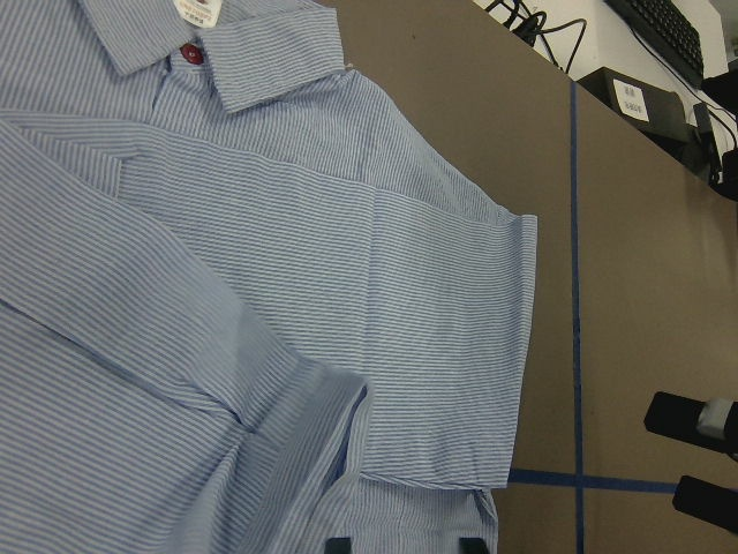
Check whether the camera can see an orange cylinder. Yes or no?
no

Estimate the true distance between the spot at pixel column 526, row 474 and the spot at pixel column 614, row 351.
18.8 cm

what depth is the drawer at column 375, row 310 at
I don't see the drawer anywhere in the frame.

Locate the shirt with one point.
column 346, row 289

